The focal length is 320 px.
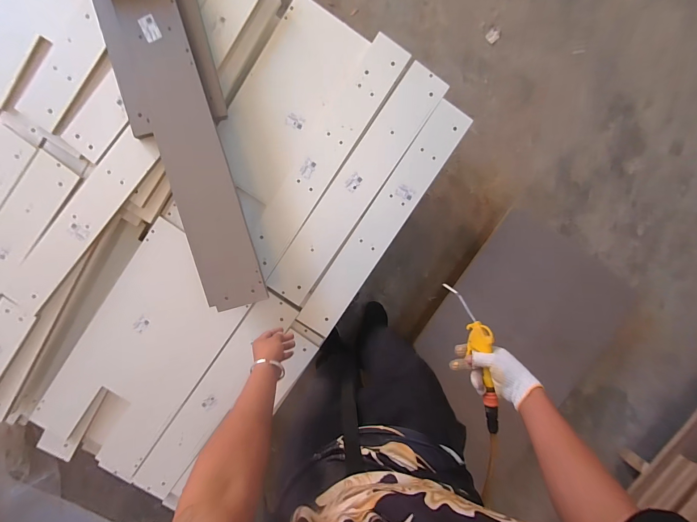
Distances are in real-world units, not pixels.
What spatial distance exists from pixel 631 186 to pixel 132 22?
1.781 m

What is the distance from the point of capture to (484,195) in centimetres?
129.0

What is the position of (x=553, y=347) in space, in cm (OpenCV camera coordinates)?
(88.7, 37.4, 138.6)

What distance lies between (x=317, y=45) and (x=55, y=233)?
0.940m

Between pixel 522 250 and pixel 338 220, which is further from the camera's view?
pixel 522 250

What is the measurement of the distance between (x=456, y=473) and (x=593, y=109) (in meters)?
1.383

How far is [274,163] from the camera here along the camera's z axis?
966 millimetres

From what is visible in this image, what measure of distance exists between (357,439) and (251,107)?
0.914 meters

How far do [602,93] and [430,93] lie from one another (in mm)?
785

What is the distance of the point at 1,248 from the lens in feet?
3.031

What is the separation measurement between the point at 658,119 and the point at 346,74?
1228 millimetres

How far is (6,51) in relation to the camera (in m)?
0.881

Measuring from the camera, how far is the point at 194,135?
33.67 inches

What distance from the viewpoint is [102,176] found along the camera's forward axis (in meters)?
0.915

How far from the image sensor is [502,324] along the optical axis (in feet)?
4.319

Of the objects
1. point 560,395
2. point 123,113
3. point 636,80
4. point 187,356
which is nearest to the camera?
point 123,113

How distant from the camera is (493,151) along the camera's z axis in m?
1.257

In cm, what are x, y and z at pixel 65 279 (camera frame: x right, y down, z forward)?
(-85.5, 5.7, 97.0)

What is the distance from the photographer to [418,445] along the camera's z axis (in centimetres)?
58.3

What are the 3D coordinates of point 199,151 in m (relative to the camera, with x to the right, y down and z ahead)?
(-0.398, -0.293, 0.857)

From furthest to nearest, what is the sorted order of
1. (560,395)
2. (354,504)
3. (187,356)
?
(560,395)
(187,356)
(354,504)

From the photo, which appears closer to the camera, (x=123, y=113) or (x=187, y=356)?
(x=123, y=113)
